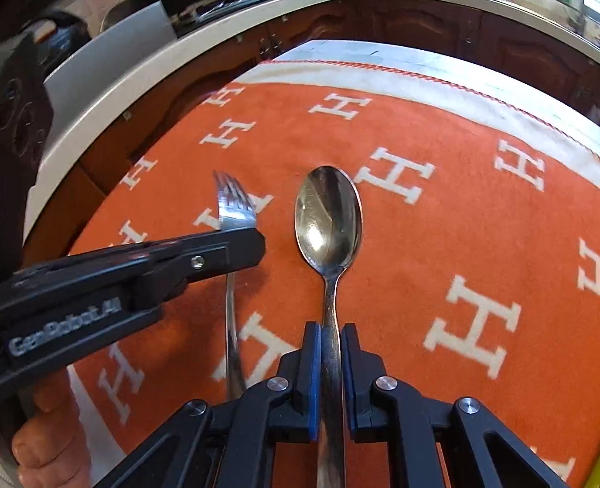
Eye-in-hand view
### Which one's nearer, the surface at (419, 111) or the surface at (303, 314)?
The surface at (303, 314)

### Roughly how far is the surface at (202, 111) from the surface at (162, 357) in the actual scene? Report lengths in centimetres. No need to be exact.
29 cm

### Depth-wise, the surface at (416, 411) or the surface at (162, 357): which comes first?
The surface at (416, 411)

### Say the depth of the surface at (339, 217). Report lengths in centimetres. No need to be exact.
15 cm

### Distance of the surface at (257, 259) from the lens? Report lengths in centimetres. No need to be exact.
13 cm

